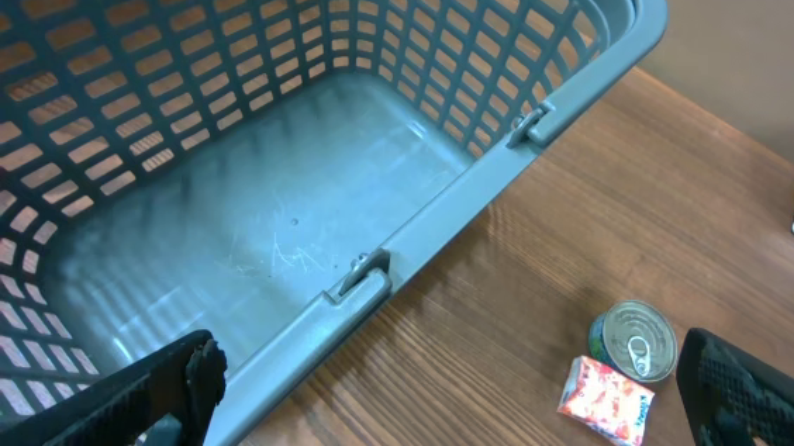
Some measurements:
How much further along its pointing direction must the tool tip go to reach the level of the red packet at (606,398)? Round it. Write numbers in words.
eight inches

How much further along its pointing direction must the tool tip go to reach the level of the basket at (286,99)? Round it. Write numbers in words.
sixteen inches

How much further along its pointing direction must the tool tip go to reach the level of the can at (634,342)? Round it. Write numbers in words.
ten inches

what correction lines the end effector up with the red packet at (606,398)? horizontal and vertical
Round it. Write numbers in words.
five inches right / ten inches down

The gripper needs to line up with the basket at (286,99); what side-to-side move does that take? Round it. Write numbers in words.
seven inches left

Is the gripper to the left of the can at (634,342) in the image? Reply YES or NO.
YES

